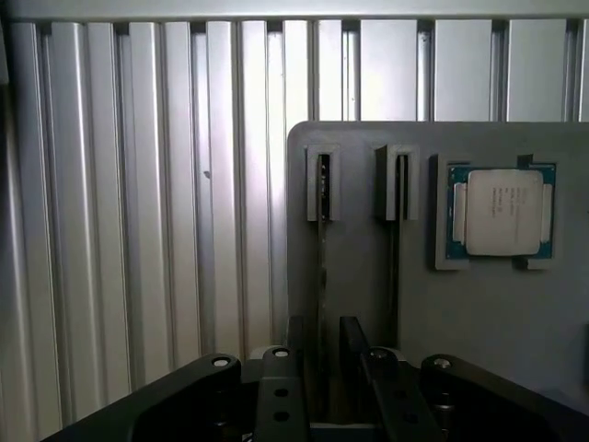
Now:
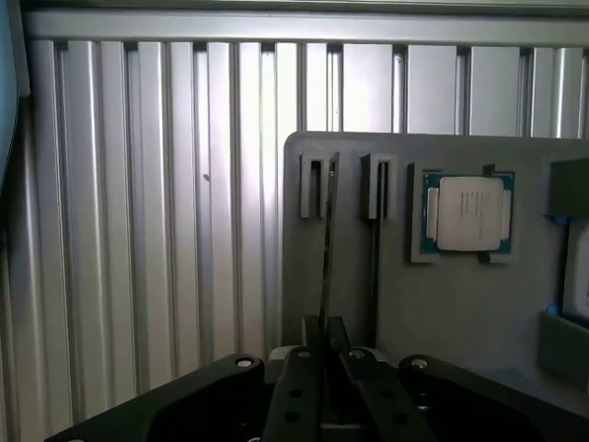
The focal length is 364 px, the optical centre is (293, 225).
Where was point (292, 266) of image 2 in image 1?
[301, 272]
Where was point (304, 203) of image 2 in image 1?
[310, 204]
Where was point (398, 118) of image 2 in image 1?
[423, 104]
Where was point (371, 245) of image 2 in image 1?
[390, 248]
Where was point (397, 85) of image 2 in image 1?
[420, 66]
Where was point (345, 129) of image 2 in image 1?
[363, 118]
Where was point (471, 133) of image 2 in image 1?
[509, 118]
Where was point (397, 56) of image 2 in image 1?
[421, 34]
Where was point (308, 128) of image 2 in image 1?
[321, 117]
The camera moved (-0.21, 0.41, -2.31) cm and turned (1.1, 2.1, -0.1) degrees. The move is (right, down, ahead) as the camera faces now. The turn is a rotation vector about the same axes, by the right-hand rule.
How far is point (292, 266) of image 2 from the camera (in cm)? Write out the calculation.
Same point in image 1: (301, 272)
Lens distortion: small
Corrected for the turn = (301, 272) rotated by (-1.1, -2.1, 0.1) degrees = (288, 279)
Disparity in y = 279 - 266 = 13 px
Pixels from centre = 279 - 225 = 54 px
Depth = (focal length * move down - pixels from centre * move ahead) / disparity = (364 * 0.41 - 54 * (-2.31)) / 13 = (149.24 - (-124.74)) / 13 = 273.98 / 13 = 21.1 cm
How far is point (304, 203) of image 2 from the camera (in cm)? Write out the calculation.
Same point in image 1: (310, 204)
Lens distortion: small
Corrected for the turn = (310, 204) rotated by (-1.1, -2.1, 0.1) degrees = (297, 211)
Disparity in y = 211 - 203 = 8 px, too small to triangulate
Depth: about 18.9 cm
